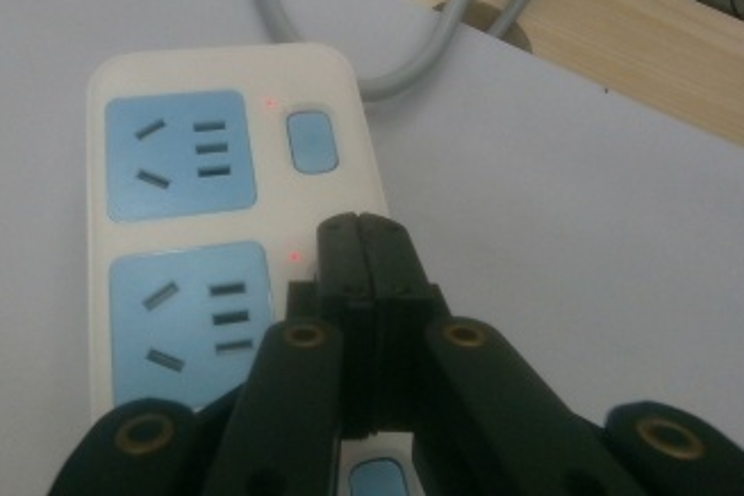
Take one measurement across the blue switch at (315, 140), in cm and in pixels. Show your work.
True size ≈ 1.1 cm
Edges: (292, 145), (332, 138)
Size in the image = √((332 − 292)² + (145 − 138)²) = 41 px
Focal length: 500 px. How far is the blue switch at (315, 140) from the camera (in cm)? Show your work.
Depth = focal length × true size / size in the image = 500 × 1.1 / 41 = 13.4 cm
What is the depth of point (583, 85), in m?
0.181
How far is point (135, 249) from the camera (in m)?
0.111
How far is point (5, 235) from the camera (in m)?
0.139
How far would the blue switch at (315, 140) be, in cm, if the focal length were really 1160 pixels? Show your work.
Depth = focal length × true size / size in the image = 1160 × 1.1 / 41 = 31.1 cm
